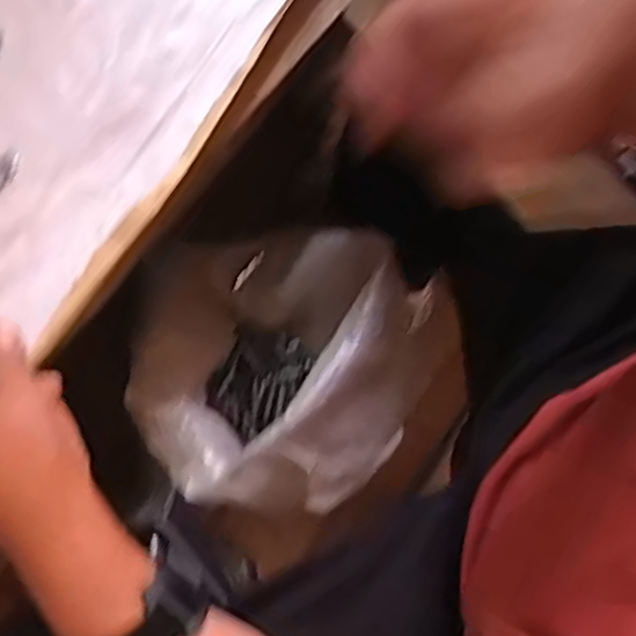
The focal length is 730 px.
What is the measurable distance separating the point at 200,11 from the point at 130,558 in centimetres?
38.4

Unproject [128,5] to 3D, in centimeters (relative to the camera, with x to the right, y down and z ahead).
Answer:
(-13.9, -22.9, 54.2)

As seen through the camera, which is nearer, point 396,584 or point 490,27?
point 490,27

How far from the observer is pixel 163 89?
1.693ft

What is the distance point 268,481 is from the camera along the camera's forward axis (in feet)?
1.783

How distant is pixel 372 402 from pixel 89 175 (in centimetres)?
29.2

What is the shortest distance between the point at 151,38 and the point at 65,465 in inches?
13.03

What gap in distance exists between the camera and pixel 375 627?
448mm

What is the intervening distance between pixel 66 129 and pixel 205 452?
0.259m

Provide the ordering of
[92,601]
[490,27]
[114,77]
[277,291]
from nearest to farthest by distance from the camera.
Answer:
1. [490,27]
2. [92,601]
3. [114,77]
4. [277,291]

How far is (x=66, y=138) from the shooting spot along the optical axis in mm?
509

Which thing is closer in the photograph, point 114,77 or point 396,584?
point 396,584

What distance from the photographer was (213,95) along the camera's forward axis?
51.6 centimetres

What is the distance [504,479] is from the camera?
0.407 metres

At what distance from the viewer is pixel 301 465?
0.567 m

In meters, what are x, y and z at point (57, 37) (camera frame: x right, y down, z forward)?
(-0.189, -0.203, 0.537)

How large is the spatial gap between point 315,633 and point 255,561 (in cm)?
42.9

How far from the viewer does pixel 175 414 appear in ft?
1.967

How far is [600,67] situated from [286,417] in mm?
419

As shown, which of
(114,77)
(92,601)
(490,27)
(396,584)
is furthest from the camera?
(114,77)

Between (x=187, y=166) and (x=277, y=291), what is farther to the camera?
(x=277, y=291)

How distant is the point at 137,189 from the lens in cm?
49.9

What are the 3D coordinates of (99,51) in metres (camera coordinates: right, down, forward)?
(-0.158, -0.192, 0.533)
